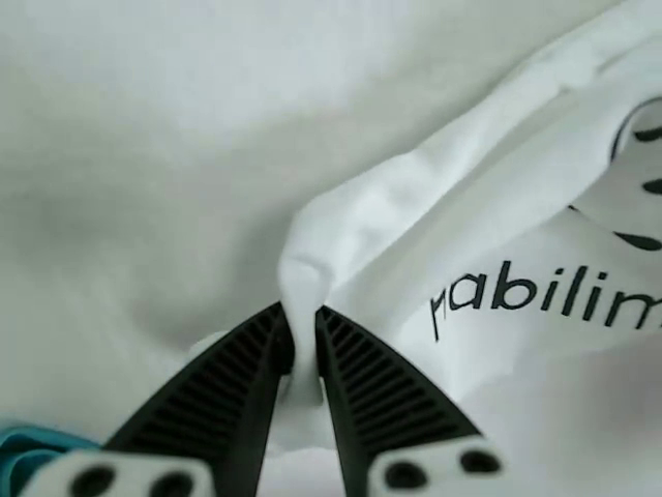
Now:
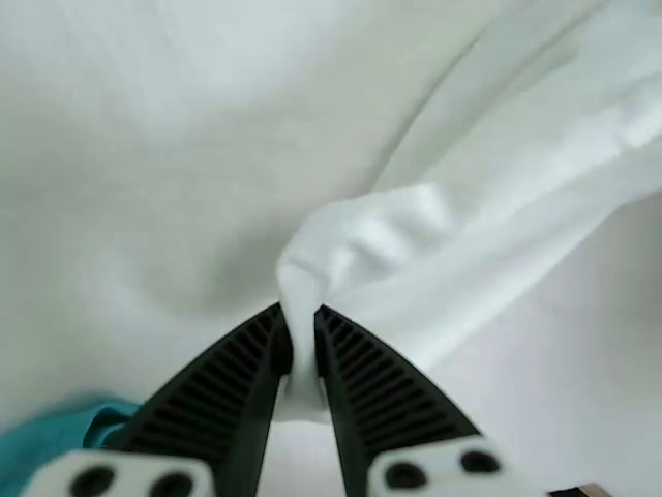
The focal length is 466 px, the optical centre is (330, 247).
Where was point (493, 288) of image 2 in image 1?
[402, 312]
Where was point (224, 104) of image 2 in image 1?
[87, 125]
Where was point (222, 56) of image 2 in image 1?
[77, 75]
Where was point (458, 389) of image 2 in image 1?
hidden
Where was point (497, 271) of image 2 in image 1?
[402, 295]
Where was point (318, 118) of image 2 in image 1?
[192, 138]
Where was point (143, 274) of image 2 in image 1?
[30, 303]
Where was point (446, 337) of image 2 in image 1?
hidden
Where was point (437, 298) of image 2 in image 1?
hidden
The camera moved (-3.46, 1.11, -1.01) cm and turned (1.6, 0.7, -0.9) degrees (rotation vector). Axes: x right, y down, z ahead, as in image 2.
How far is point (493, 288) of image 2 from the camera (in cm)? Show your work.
Same point in image 1: (402, 312)
Lens distortion: small
With the camera's turn undone = (402, 312) rotated by (-1.6, -0.7, 0.9) degrees = (395, 326)
Disparity in x = 395 - 493 = -98 px
Pixels from centre = 395 - 330 = 65 px
Depth = (focal length * move right - pixels from centre * move ahead) / disparity = (466 * (-3.46) - 65 * (-1.01)) / (-98) = (-1612.36 - (-65.65)) / (-98) = -1546.71 / (-98) = 15.8 cm
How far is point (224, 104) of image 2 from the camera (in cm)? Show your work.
Same point in image 1: (87, 125)
Lens distortion: small
With the camera's turn undone = (87, 125) rotated by (-1.6, -0.7, 0.9) degrees = (83, 134)
Disparity in x = 83 - 224 = -141 px
Pixels from centre = 83 - 330 = -247 px
Depth = (focal length * move right - pixels from centre * move ahead) / disparity = (466 * (-3.46) - (-247) * (-1.01)) / (-141) = (-1612.36 - 249.47) / (-141) = -1861.83 / (-141) = 13.2 cm
